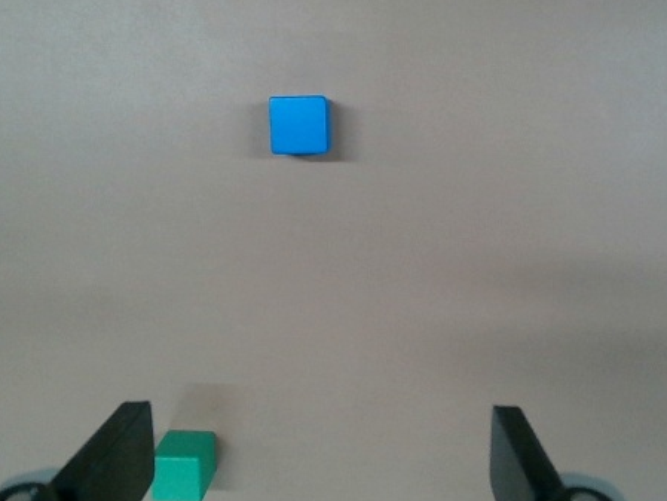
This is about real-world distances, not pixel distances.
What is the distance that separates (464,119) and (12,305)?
1.589ft

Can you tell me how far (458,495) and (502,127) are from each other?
1.241 ft

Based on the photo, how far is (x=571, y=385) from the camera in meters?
0.570

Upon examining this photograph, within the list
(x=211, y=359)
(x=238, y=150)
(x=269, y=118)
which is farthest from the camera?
(x=211, y=359)

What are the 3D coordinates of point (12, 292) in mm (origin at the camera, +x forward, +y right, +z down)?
(596, -321, 41)

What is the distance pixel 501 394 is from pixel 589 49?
13.52 inches

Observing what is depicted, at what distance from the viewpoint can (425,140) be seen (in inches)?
20.98

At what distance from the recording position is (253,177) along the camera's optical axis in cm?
55.4

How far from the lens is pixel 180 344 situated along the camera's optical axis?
59.4 cm

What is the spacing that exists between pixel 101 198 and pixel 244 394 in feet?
0.789

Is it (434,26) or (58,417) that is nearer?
(434,26)

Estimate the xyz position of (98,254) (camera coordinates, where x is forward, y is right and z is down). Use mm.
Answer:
(581, -231, 4)

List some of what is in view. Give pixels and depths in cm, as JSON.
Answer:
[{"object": "green cube", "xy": [181, 469], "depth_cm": 57.0}]

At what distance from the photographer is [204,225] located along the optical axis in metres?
0.567

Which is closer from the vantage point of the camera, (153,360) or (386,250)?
(386,250)

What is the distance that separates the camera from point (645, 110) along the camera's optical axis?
0.510m

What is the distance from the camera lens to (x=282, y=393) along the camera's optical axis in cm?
59.6

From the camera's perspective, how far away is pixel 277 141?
0.497 m
